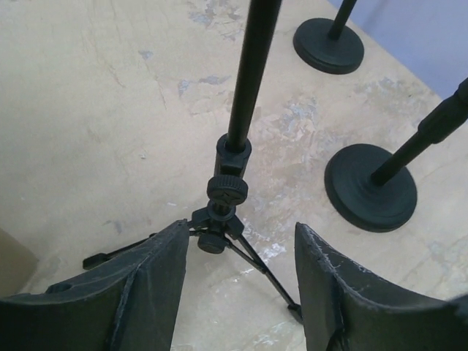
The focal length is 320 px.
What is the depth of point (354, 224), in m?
0.342
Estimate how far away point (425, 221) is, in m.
0.363
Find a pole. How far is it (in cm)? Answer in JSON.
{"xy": [257, 25], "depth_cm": 10.9}
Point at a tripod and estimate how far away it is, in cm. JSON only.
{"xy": [216, 222], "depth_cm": 23.4}
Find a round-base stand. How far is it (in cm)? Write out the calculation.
Position in the image: (377, 208)
Edge pixels: (335, 154), (405, 221)
Size in pixels = sqrt((405 - 335)^2 + (221 - 154)^2) = 97 px
True size ≈ 10.7 cm
Distance = focal length * true size / size in pixels = 320 * 10.7 / 97 = 35.3 cm
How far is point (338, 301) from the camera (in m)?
0.073
